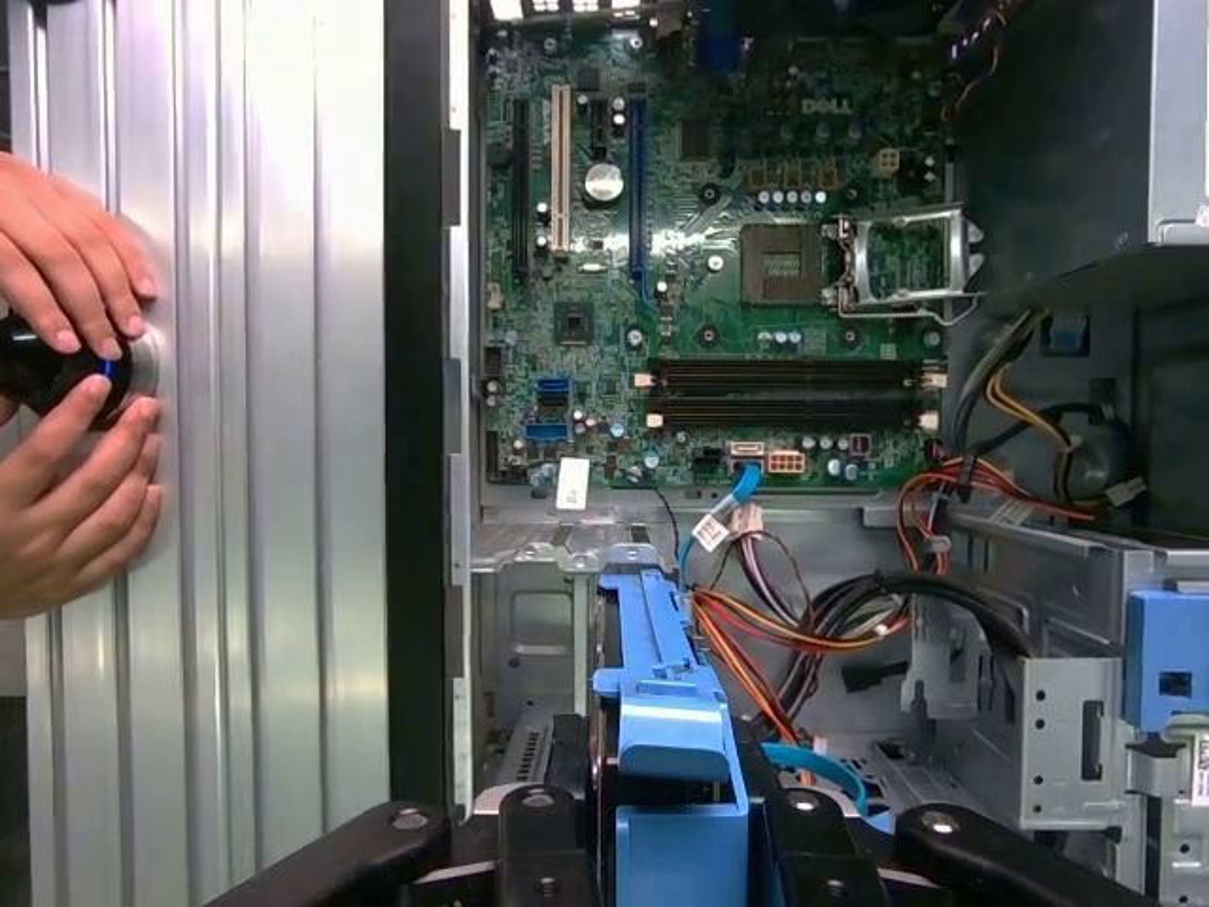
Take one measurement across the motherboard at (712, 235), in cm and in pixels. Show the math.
Actual size: about 22.2 cm
Edge pixels: (710, 483), (714, 58)
Apparent size = sqrt((714 - 710)^2 + (483 - 58)^2) = 425 px
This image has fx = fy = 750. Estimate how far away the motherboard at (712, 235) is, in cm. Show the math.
Depth = focal length * actual size / apparent size = 750 * 22.2 / 425 = 39.2 cm
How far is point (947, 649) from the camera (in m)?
0.356
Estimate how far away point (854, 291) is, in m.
0.389
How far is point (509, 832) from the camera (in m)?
0.099
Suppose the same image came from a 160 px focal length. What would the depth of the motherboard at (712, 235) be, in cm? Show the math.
Depth = focal length * actual size / apparent size = 160 * 22.2 / 425 = 8.4 cm
